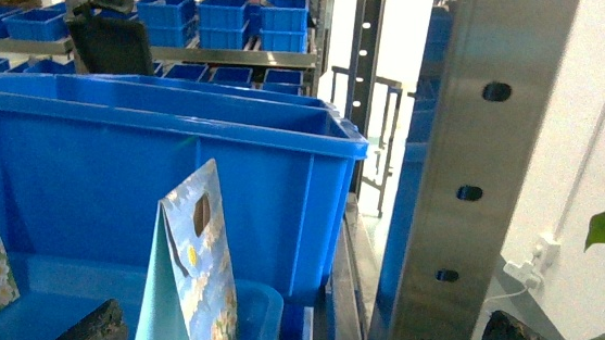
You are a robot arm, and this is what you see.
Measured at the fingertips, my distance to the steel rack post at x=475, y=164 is 151 millimeters.
